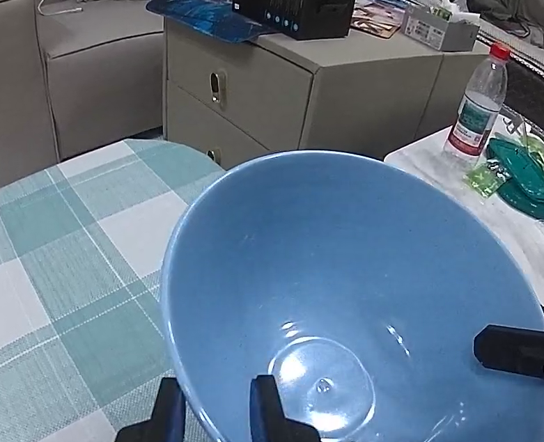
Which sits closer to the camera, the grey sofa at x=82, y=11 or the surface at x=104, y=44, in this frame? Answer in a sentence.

Between the grey sofa at x=82, y=11 and the surface at x=104, y=44, the one more in the foreground is the surface at x=104, y=44.

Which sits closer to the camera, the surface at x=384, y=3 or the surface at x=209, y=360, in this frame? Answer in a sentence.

Between the surface at x=384, y=3 and the surface at x=209, y=360, the one more in the foreground is the surface at x=209, y=360.

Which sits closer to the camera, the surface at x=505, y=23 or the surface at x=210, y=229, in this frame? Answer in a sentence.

Between the surface at x=505, y=23 and the surface at x=210, y=229, the one more in the foreground is the surface at x=210, y=229.

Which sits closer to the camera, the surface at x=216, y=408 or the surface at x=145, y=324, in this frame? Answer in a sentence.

Between the surface at x=216, y=408 and the surface at x=145, y=324, the one more in the foreground is the surface at x=216, y=408.

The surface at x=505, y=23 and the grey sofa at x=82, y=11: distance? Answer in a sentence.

The vector from the surface at x=505, y=23 to the grey sofa at x=82, y=11 has a length of 162.2 centimeters.

